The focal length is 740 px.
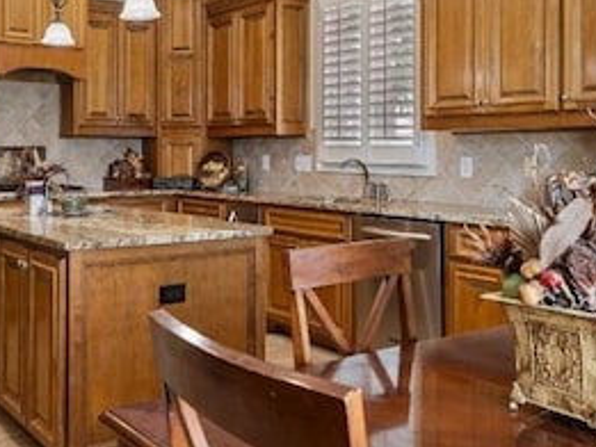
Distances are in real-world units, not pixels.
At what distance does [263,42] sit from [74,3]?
4.69 feet

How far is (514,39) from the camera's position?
382 centimetres

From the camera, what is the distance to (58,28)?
3699 millimetres

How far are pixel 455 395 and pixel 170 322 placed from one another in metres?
0.77

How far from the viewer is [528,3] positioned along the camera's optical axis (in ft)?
12.3

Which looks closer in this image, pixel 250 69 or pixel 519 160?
pixel 519 160

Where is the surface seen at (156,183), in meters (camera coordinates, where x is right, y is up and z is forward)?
(-1.15, 0.33, 5.91)

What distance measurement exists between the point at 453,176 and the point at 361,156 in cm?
74

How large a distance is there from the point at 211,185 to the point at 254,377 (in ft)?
16.7

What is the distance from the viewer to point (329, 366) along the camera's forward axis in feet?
5.83

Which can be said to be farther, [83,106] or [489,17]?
[83,106]

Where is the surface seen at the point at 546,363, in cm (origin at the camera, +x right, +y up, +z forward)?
(44, -25, 147)

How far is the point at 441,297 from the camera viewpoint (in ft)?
12.9

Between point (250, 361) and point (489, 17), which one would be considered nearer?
point (250, 361)

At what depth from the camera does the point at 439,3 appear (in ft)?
13.6

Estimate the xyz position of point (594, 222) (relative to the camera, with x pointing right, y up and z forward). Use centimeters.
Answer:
(52, 1, 144)

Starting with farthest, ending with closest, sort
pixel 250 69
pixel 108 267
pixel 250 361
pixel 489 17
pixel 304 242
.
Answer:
pixel 250 69 → pixel 304 242 → pixel 489 17 → pixel 108 267 → pixel 250 361

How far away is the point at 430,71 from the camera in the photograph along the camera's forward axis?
13.9ft

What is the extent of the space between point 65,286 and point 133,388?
50 centimetres

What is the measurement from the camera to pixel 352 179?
208 inches

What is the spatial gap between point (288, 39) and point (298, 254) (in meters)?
3.64

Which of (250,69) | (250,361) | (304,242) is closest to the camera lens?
(250,361)

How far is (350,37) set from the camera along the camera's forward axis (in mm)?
5152
